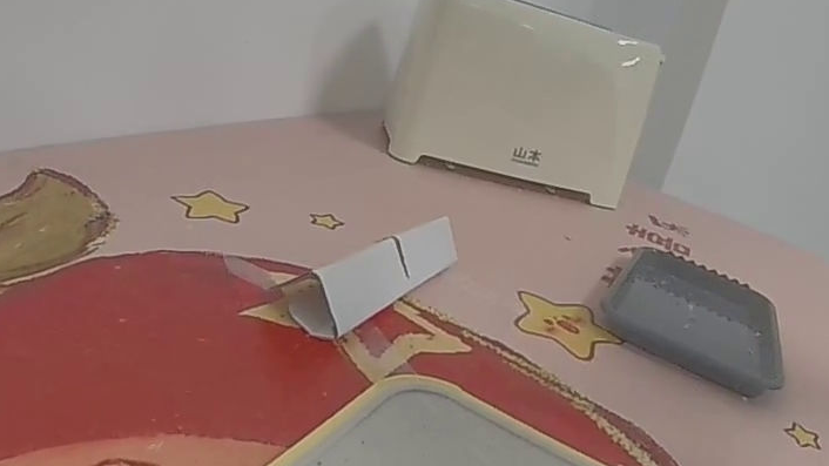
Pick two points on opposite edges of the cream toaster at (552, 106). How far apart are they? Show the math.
True span ≈ 22.5 cm
Edges: (402, 62), (639, 132)
Apparent span = sqrt((639 - 402)^2 + (132 - 62)^2) = 247 px
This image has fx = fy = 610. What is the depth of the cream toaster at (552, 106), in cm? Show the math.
Distance from the camera = focal length * true span / apparent span = 610 * 22.5 / 247 = 55.6 cm
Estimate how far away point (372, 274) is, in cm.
26.5
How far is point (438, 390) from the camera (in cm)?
22.4
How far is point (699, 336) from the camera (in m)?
0.331
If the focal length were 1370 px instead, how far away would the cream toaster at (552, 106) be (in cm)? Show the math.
Distance from the camera = focal length * true span / apparent span = 1370 * 22.5 / 247 = 124.8 cm
